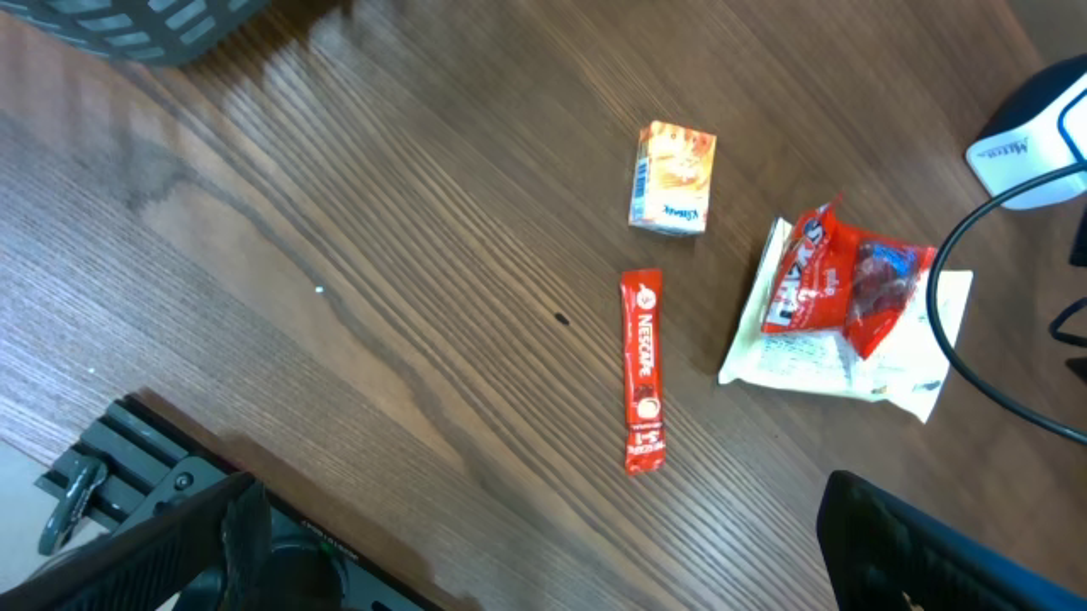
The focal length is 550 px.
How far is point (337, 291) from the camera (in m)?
0.361
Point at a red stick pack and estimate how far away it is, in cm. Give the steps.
Pixel: (642, 282)
Edges: (641, 270), (645, 470)
Size in pixels = √((645 - 641)² + (470 - 270)²) = 200 px
Real size ≈ 15.5 cm
Distance from the camera = focal length · real size / size in pixels = 550 · 15.5 / 200 = 42.6 cm
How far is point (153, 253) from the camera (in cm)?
32.9
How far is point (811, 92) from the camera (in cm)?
46.2
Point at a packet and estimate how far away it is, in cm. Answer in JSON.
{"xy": [851, 270], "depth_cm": 39.4}
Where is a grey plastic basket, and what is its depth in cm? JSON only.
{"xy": [160, 33], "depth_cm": 27.0}
